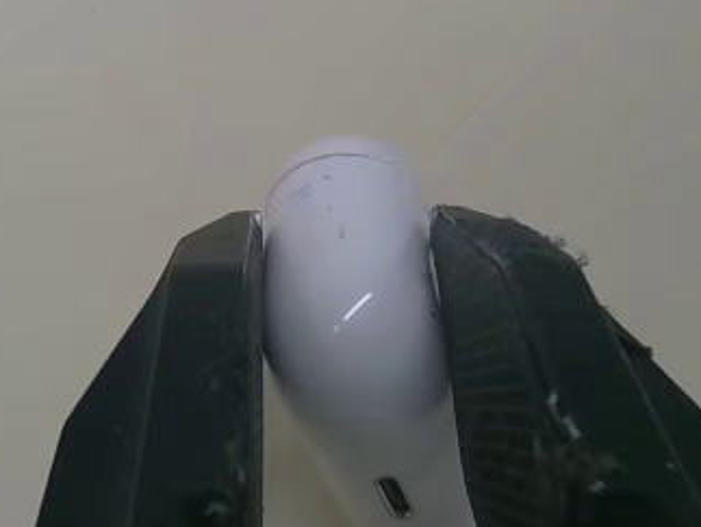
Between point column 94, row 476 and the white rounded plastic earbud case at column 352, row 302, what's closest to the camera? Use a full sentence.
Of point column 94, row 476 and the white rounded plastic earbud case at column 352, row 302, the one in front from the camera's view is point column 94, row 476.
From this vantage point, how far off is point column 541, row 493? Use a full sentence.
The depth of point column 541, row 493 is 6.7 cm.
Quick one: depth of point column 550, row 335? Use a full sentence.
Point column 550, row 335 is at a depth of 7.0 cm.
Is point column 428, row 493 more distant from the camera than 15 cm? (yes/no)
no
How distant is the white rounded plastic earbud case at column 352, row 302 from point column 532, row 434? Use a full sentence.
distance from point column 532, row 434 to the white rounded plastic earbud case at column 352, row 302 is roughly 2.4 cm
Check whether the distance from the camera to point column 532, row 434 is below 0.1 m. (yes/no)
yes
